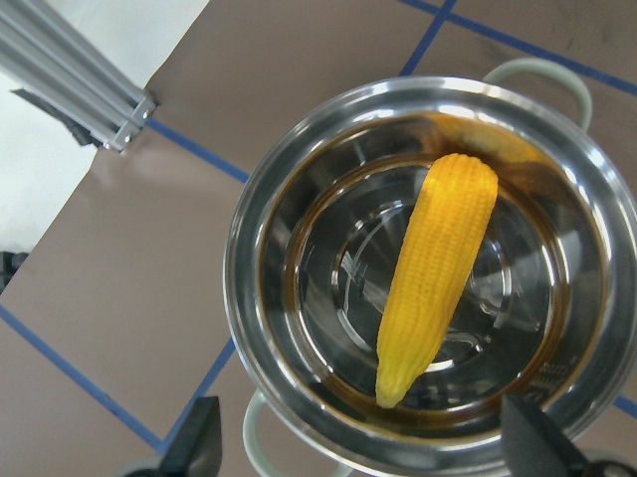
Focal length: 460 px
the depth at the spot at [56, 378]?
43.5cm.
depth of the spot at [496, 332]
32.9cm.
For this image, is the camera closer to the spot at [301, 348] or not, when compared with the spot at [222, 142]? Write 1 for yes and 0 for no.
1
Distance, the spot at [301, 348] to the spot at [56, 378]?
26.8cm.
Please report the distance between the lens and the spot at [399, 345].
30.0cm.
How far does the spot at [567, 271] lie from the point of view of this shot?
29.9cm.
Compute the norm of the vector from the spot at [508, 286] to the spot at [496, 332].
3.4cm.
